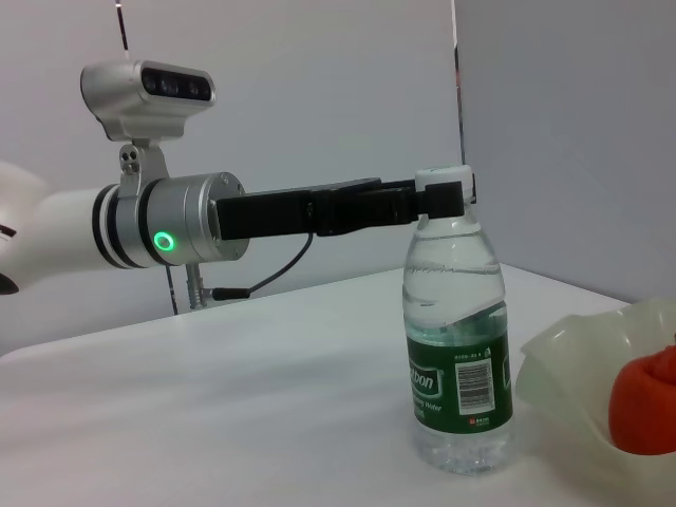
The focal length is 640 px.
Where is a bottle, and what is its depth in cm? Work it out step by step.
Pixel: (454, 284)
Opposite edges: (443, 168), (468, 474)
Span in the image = √((468 − 443)² + (474 − 168)²) = 307 px
Physical span ≈ 17.6 cm
Distance from the camera = focal length × physical span / span in the image = 640 × 17.6 / 307 = 36.7 cm
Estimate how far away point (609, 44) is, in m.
0.596
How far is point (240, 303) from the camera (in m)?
0.790
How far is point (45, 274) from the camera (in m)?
0.436
